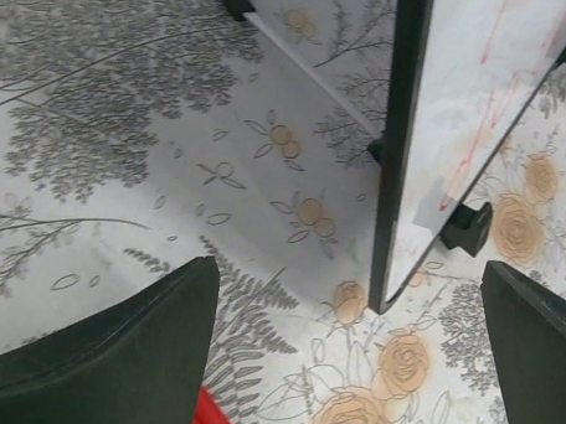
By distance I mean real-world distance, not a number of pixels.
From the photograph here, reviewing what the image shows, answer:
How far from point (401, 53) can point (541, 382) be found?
6.9 cm

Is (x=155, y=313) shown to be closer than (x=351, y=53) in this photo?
Yes

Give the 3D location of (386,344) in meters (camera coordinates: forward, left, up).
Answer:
(0.239, -0.047, -0.060)

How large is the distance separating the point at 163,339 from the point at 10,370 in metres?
0.034

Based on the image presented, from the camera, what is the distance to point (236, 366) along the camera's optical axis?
213 mm

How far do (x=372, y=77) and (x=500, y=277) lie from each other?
16.5 cm

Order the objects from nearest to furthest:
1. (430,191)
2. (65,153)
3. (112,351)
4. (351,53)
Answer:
(112,351)
(430,191)
(65,153)
(351,53)

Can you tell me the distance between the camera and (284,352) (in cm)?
22.1

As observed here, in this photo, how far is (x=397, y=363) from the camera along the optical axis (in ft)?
0.784

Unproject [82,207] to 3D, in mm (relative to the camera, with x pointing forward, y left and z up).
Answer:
(204, 71, 2)

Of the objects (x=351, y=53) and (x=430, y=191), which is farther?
(x=351, y=53)

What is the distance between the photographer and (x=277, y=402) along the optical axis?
21.6 centimetres

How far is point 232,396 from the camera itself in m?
0.210

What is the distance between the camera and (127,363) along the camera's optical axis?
95 millimetres

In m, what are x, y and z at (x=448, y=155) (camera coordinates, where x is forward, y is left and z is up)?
(0.168, -0.054, 0.018)

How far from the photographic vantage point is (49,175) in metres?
0.202

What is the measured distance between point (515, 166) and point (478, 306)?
8.8 cm

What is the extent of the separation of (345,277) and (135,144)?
4.07 inches

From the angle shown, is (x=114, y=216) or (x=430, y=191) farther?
(x=114, y=216)

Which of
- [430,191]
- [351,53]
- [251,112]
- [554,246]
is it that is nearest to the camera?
[430,191]

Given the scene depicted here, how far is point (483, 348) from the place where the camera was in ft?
0.850

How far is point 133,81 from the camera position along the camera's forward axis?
22.1cm

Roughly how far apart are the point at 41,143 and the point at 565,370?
18.5 centimetres
